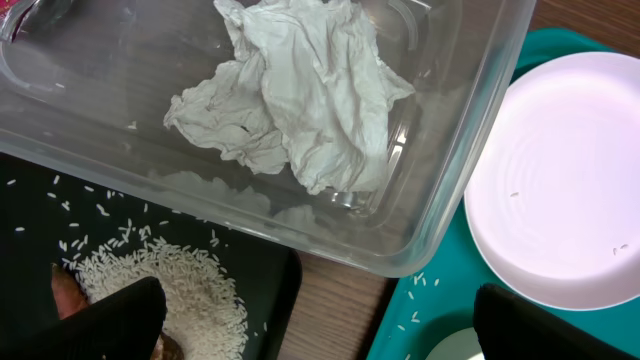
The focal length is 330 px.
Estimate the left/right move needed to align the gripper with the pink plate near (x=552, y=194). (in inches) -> Just about 7.2 in right.
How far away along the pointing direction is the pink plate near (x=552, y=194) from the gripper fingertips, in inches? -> Roughly 6.0 in.
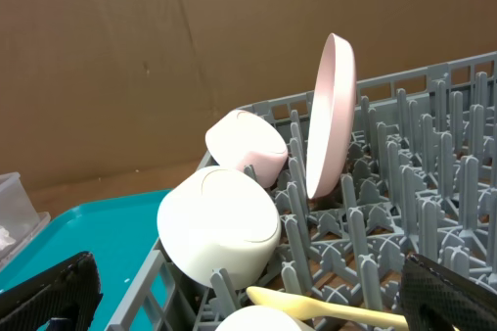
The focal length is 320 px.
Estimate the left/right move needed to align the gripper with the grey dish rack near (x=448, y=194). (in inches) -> Just about 8.6 in right.
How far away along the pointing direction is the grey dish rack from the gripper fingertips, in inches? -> Roughly 9.0 in.
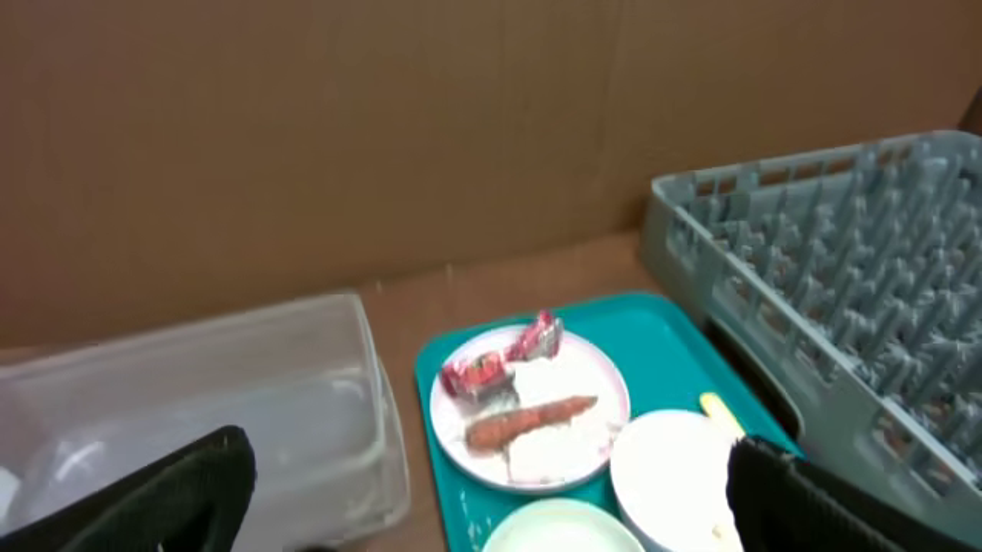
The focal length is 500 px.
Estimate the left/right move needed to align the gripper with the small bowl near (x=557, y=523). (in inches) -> Just about 1.9 in right.
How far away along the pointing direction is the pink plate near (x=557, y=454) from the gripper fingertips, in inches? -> Roughly 9.7 in.
